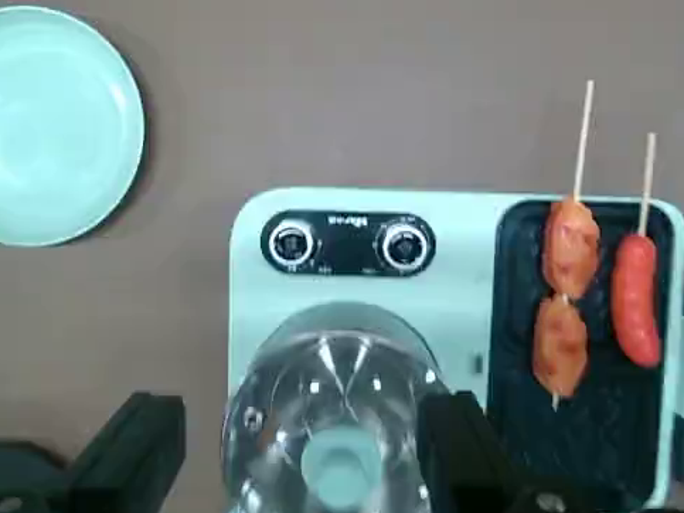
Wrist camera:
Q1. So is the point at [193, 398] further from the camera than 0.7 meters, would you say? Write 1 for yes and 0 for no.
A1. 0

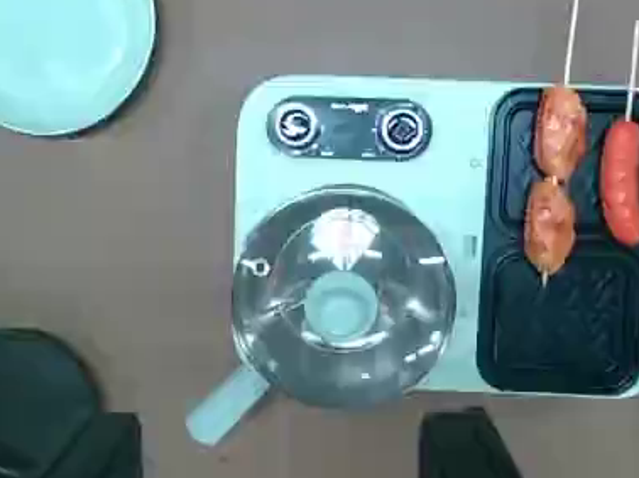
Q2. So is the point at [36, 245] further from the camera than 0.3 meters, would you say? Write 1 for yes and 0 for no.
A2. 1

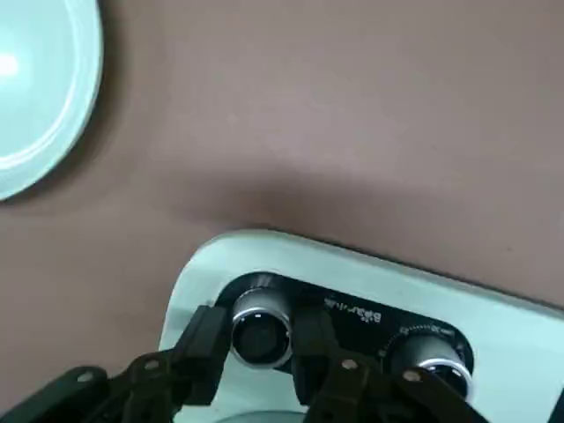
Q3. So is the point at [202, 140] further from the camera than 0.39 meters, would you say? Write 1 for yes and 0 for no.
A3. 0

